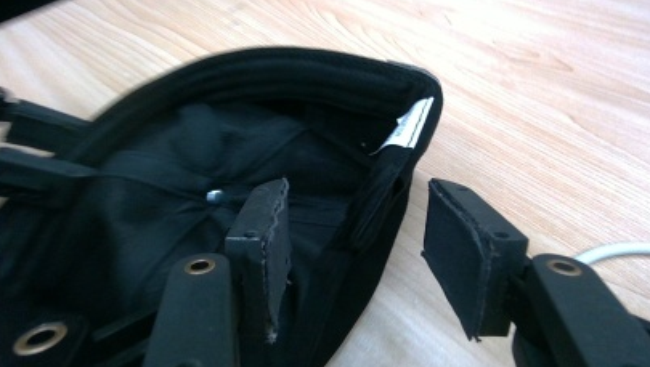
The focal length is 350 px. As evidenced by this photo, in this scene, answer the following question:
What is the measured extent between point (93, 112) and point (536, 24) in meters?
0.354

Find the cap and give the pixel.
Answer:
(252, 80)

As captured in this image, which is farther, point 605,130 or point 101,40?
point 101,40

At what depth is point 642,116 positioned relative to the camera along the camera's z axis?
22.2cm

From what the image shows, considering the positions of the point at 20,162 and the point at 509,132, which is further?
the point at 509,132

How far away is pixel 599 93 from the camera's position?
0.775ft

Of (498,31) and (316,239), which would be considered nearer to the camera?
(316,239)

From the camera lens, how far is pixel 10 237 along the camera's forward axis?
0.499ft

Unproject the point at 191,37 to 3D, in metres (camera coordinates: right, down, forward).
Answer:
(-0.114, -0.125, 0.298)

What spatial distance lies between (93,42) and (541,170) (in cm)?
36.0

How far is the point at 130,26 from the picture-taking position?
0.314m

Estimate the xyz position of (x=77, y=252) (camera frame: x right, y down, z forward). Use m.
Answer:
(-0.115, 0.032, 0.163)

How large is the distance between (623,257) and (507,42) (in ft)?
0.602

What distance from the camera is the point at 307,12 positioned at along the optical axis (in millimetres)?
315

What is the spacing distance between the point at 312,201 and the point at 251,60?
0.084 m

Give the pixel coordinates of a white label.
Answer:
(410, 124)

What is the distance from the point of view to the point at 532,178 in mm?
198

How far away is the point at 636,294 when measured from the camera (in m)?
0.157

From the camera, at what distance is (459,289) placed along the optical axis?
82mm
